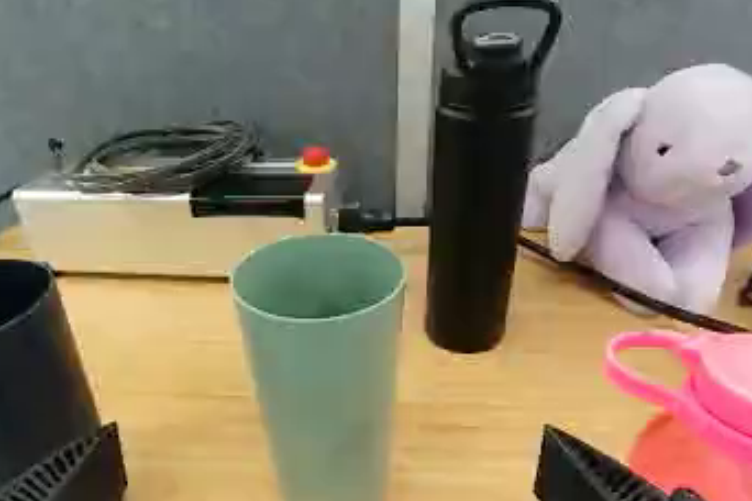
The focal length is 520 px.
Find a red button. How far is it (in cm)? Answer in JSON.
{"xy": [315, 159], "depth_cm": 57.4}
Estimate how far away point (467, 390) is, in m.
0.414
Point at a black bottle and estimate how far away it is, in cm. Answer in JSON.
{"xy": [480, 185], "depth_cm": 36.9}
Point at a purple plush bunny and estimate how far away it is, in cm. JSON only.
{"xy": [698, 154], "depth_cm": 41.4}
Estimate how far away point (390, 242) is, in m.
0.634
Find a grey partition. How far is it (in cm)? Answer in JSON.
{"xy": [93, 9], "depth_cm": 61.7}
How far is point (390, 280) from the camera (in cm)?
27.5
